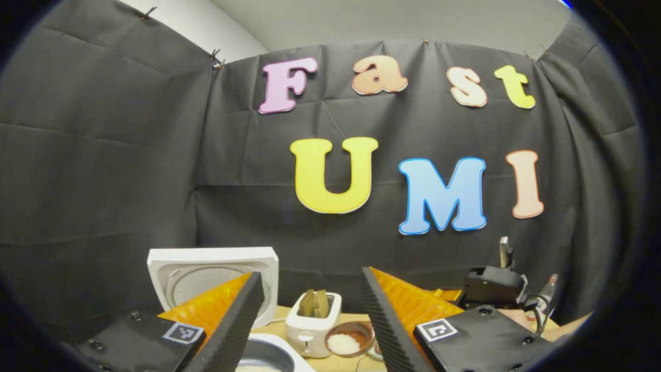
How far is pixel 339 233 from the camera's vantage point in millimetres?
851

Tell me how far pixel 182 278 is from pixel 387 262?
0.698 meters

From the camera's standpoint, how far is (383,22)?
179.3 centimetres

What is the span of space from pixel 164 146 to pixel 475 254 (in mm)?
1414

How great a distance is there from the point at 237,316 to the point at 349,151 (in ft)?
2.737

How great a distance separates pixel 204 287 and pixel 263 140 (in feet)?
2.540

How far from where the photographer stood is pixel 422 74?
84.6cm

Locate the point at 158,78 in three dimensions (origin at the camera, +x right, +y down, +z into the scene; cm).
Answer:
(-81.7, -58.9, 72.6)

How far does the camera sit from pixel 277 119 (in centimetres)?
97.2

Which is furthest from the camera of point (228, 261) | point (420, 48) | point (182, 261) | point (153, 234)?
point (420, 48)

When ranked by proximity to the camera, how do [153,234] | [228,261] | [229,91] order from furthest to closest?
[229,91], [153,234], [228,261]

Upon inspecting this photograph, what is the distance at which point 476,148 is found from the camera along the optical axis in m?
0.753

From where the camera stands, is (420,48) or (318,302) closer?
(318,302)

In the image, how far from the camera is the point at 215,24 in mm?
1457

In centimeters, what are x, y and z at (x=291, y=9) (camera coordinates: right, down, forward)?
(-35.8, -218.5, 169.9)

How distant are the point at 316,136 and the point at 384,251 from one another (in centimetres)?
59.8

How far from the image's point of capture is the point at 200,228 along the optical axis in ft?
3.175

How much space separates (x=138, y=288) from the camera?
0.588 metres

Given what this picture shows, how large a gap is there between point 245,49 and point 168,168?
6.751 ft

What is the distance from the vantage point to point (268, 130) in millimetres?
972

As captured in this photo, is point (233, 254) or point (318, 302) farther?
point (318, 302)

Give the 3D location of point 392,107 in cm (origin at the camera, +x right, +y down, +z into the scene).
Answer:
(26.9, -36.7, 86.8)
